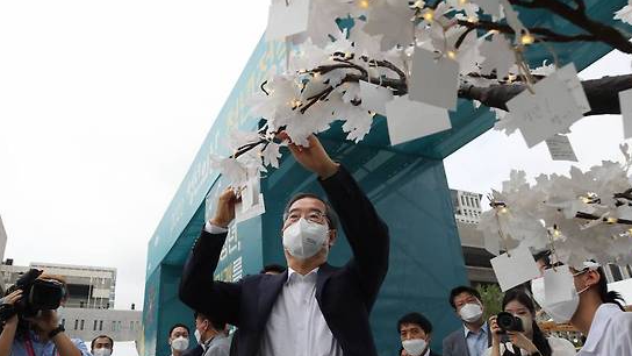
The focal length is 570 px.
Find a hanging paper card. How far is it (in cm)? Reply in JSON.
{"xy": [544, 111], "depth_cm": 94.0}
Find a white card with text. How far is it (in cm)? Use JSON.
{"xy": [414, 120], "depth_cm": 104.4}
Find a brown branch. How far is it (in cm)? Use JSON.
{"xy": [591, 90], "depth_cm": 106.4}
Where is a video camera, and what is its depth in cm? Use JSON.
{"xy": [22, 307], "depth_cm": 217.4}
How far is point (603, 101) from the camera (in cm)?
105.3
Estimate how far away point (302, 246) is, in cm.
173.6
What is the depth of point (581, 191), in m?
1.306
